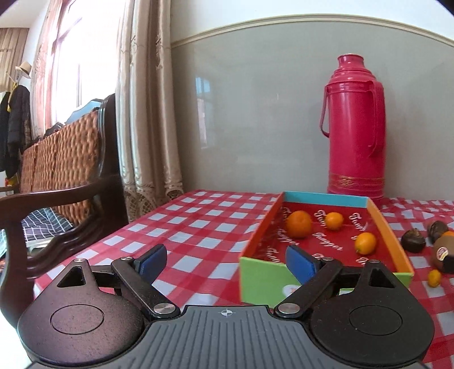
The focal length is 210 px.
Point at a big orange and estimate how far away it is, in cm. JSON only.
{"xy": [298, 223], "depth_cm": 31.7}
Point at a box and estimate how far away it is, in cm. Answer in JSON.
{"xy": [267, 281], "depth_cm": 17.4}
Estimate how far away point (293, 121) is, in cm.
53.9
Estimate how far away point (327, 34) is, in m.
0.42
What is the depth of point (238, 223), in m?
0.39
